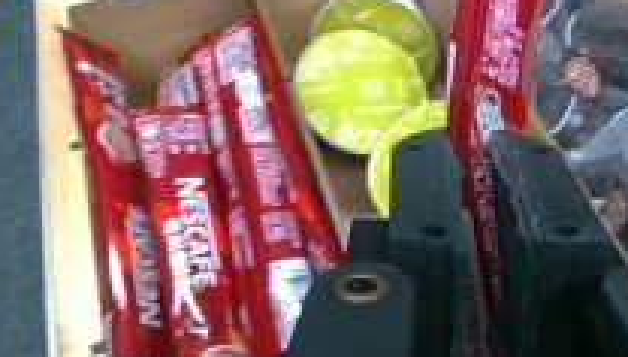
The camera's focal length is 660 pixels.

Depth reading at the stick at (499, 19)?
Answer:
~10 centimeters
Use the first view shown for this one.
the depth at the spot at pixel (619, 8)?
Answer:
~22 centimeters
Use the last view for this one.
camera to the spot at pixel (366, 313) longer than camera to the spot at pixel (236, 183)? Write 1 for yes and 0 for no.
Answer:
0
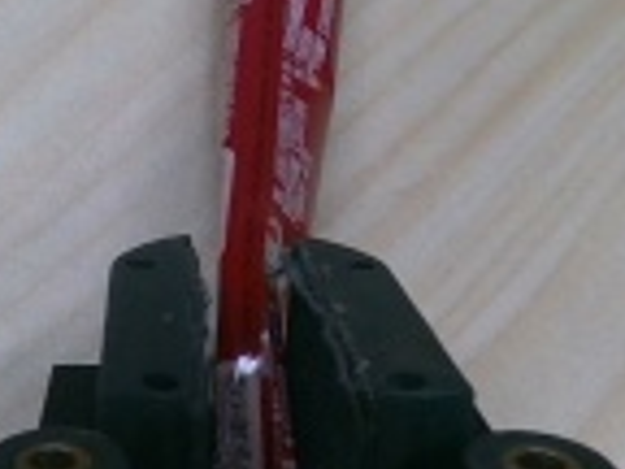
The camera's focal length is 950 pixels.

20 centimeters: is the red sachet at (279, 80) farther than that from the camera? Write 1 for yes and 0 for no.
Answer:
0
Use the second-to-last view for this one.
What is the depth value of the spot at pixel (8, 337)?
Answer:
~98 centimeters
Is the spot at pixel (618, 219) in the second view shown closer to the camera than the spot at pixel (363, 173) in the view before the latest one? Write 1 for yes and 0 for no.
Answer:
1
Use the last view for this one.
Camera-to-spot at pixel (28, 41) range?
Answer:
~15 centimeters
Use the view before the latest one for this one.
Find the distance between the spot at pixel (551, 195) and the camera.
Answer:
~8 centimeters
